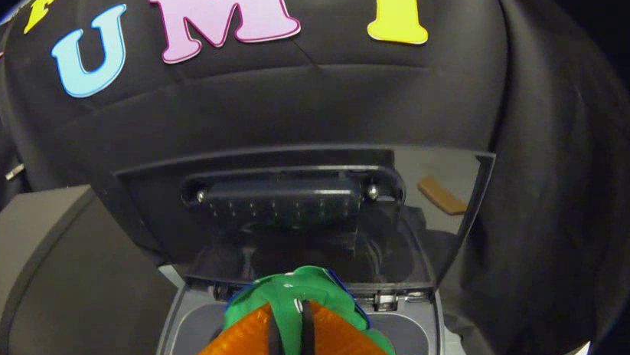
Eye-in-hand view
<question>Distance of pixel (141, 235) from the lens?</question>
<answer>0.866 m</answer>
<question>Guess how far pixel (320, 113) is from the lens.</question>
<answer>0.635 m</answer>
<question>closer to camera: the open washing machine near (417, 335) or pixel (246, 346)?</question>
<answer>pixel (246, 346)</answer>
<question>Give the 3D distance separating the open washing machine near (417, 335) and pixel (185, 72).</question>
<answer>0.790 m</answer>
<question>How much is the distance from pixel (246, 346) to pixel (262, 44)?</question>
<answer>0.636 m</answer>
